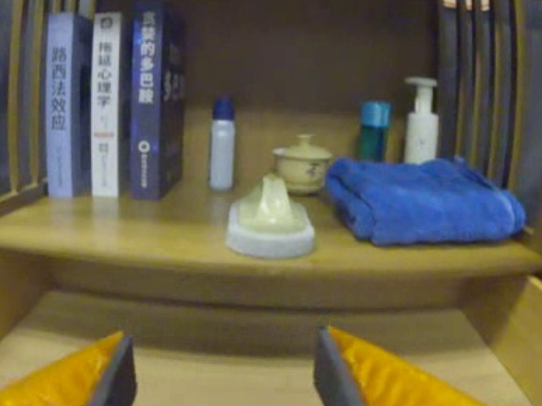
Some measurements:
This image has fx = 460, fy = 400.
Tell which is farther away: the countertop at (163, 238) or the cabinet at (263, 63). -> Looks like the cabinet.
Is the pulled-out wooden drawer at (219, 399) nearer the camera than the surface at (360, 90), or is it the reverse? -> That would be the pulled-out wooden drawer at (219, 399).
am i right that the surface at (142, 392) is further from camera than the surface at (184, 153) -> no
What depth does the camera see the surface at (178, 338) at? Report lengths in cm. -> Around 42.6 centimetres.
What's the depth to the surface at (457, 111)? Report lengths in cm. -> It's 57.9 centimetres away.
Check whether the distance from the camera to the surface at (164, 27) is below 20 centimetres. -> no
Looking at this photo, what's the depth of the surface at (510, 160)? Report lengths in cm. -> 44.0 centimetres or so.
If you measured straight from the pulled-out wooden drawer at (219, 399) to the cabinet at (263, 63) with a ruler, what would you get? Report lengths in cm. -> Roughly 52.7 centimetres in a straight line.
